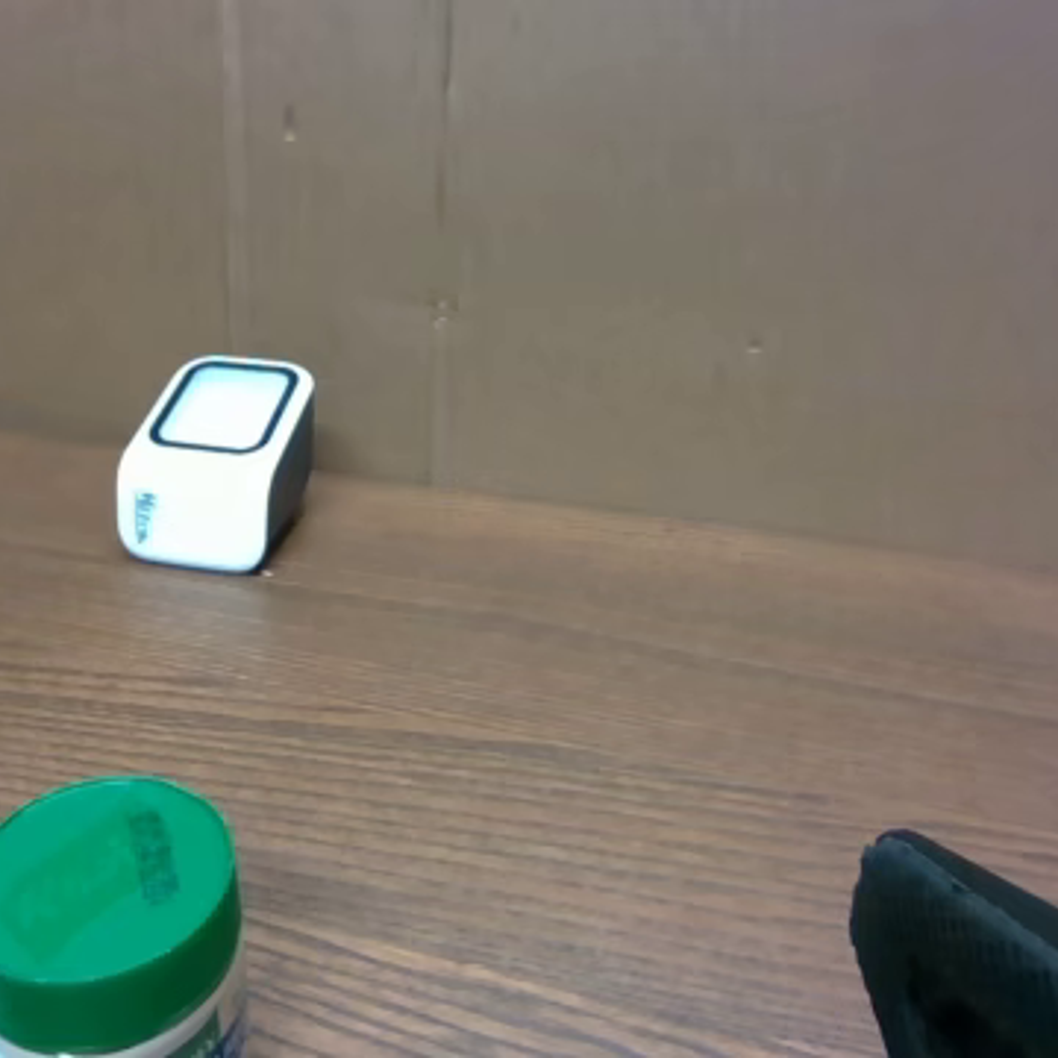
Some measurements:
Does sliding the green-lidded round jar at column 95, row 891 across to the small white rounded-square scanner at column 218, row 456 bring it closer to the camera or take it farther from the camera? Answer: Farther
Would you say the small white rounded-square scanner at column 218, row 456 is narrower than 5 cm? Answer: No
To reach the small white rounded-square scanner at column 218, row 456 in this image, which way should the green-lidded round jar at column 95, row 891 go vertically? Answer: Up
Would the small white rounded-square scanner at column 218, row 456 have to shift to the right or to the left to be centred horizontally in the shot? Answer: Right
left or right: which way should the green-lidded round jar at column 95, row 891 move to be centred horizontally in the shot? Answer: Right
